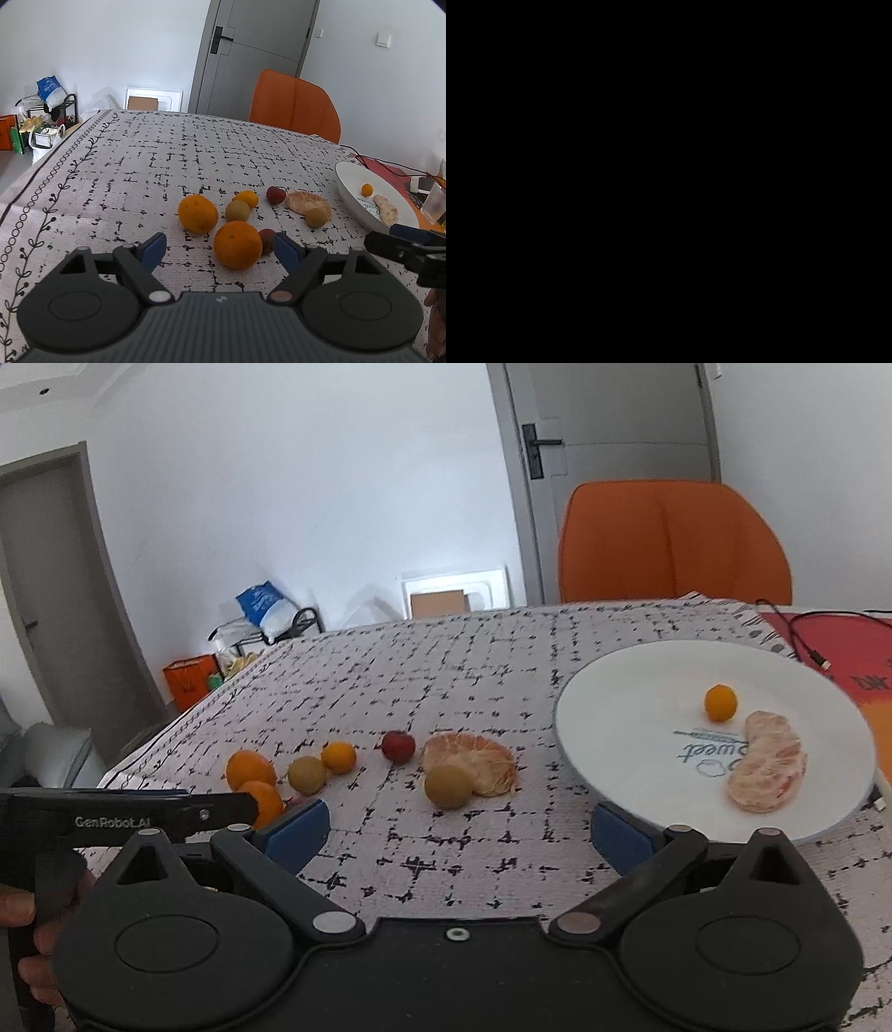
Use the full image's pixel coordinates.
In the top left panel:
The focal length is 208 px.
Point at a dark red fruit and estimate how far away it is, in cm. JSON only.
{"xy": [267, 240], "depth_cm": 18.9}
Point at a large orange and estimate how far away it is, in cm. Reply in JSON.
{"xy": [238, 245], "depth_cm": 16.5}
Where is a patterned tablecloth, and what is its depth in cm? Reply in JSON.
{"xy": [139, 173], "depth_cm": 25.1}
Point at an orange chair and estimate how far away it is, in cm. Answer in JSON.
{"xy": [295, 106], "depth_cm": 81.1}
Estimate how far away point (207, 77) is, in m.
1.508
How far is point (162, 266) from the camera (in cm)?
16.4
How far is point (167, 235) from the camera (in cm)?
19.2
